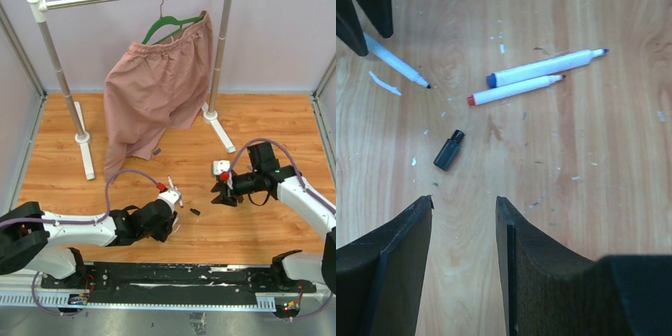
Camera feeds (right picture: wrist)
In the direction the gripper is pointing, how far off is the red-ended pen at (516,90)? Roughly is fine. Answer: 13 centimetres.
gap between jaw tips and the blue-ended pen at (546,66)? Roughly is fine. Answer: 16 centimetres.
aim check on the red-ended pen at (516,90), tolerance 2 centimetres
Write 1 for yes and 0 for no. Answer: 0
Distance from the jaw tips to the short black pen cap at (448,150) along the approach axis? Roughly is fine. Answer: 9 centimetres.
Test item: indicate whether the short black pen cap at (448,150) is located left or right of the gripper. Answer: Left.
